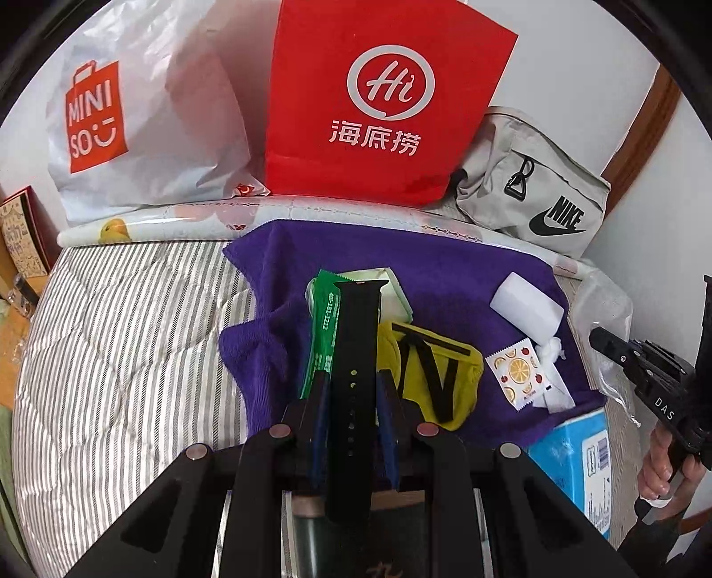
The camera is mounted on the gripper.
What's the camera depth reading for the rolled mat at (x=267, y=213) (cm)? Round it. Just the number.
23
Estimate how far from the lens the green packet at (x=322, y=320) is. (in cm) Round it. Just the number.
19
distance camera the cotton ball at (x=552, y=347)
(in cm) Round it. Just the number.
24
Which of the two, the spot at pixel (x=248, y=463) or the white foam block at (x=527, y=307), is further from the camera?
white foam block at (x=527, y=307)
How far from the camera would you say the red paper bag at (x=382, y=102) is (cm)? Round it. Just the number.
21
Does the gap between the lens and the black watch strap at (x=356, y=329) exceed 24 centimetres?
no
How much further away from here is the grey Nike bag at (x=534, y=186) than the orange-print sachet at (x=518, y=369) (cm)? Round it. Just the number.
5
